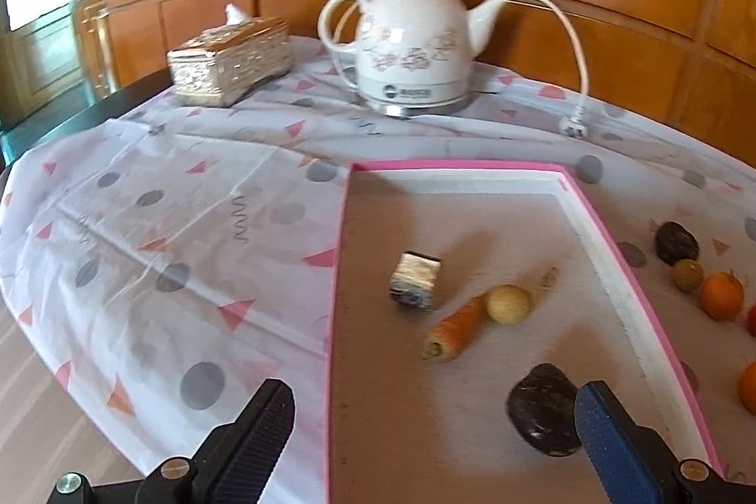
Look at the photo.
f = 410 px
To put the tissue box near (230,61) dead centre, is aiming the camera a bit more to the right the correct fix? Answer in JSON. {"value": "no"}
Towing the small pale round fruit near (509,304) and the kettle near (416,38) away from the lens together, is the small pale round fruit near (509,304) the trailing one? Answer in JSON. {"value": "yes"}
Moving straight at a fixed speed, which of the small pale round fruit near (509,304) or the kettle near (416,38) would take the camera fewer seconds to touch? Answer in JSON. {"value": "the small pale round fruit"}
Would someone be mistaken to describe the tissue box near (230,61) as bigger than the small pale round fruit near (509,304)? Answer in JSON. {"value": "no"}
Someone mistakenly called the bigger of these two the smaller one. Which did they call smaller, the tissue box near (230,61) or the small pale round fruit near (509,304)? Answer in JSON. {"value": "the tissue box"}
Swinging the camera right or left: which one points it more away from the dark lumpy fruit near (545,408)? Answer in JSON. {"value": "left"}
